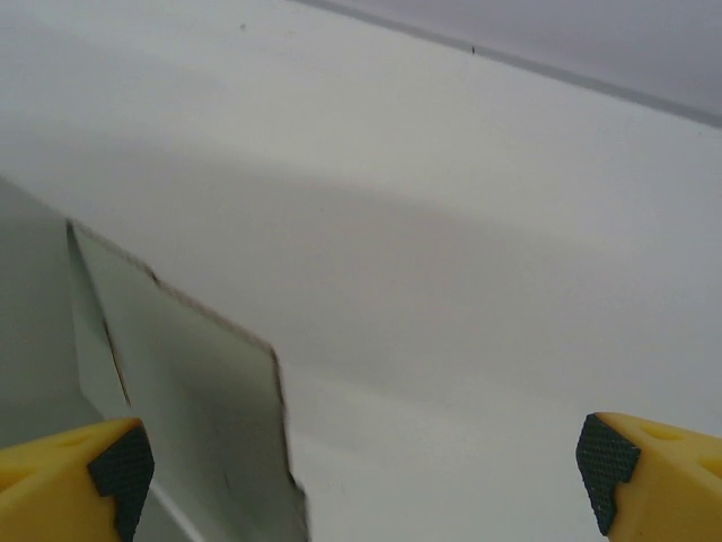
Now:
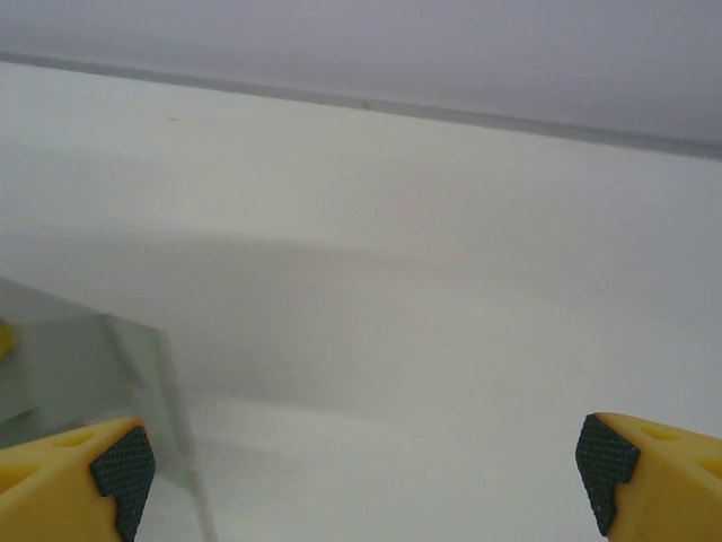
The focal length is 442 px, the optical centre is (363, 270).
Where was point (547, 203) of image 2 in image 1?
[695, 207]
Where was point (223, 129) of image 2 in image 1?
[305, 56]
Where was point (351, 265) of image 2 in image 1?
[450, 244]
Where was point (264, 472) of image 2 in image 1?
[319, 493]
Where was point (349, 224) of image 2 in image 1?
[450, 192]
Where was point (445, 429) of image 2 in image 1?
[557, 473]
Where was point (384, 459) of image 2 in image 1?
[476, 499]
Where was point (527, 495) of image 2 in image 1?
out of view
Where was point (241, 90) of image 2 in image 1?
[330, 16]
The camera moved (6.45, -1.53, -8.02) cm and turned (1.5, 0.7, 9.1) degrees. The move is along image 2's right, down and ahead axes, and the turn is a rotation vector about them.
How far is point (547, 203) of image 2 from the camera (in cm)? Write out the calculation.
Same point in image 1: (695, 207)
Lens distortion: small
Without the rotation = (695, 207) rotated by (-1.5, -0.7, -9.1) degrees = (672, 169)
Parallax in x = 672 - 547 = 125 px
Pixels from centre = 672 - 363 = 309 px
Depth = (focal length × move right - pixels from centre × move ahead) / parallax = (442 × 6.45 - 309 × (-8.02)) / 125 = (2850.9 - (-2478.18)) / 125 = 5329.08 / 125 = 42.6 cm
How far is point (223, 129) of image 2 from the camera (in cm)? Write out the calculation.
Same point in image 1: (305, 56)
Lens distortion: small
Without the rotation = (305, 56) rotated by (-1.5, -0.7, -9.1) degrees = (268, 82)
Parallax in y = 82 - 129 = -47 px
Pixels from centre = 82 - 270 = -188 px
Depth = (focal length × move down - pixels from centre × move ahead) / parallax = (442 × (-1.53) - (-188) × (-8.02)) / (-47) = (-676.26 - 1507.76) / (-47) = -2184.02 / (-47) = 46.5 cm
